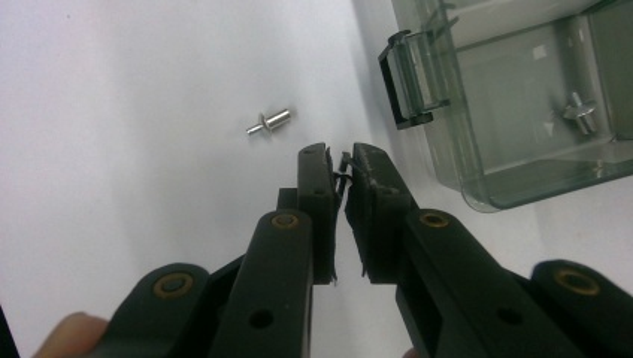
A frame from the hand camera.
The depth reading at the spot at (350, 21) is 0.118 m.
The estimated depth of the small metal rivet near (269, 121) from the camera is 0.121 m.
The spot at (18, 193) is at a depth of 0.131 m.
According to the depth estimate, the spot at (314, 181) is 0.080 m from the camera.
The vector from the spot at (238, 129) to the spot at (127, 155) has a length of 0.046 m.
